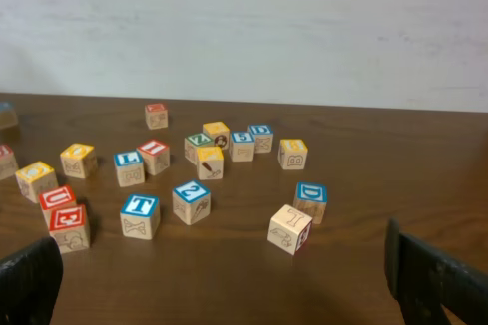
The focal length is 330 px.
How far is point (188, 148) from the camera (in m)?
0.429
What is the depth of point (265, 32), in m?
0.563
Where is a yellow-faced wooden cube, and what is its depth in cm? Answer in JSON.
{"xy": [36, 176], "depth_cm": 34.5}
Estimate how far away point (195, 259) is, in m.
0.302
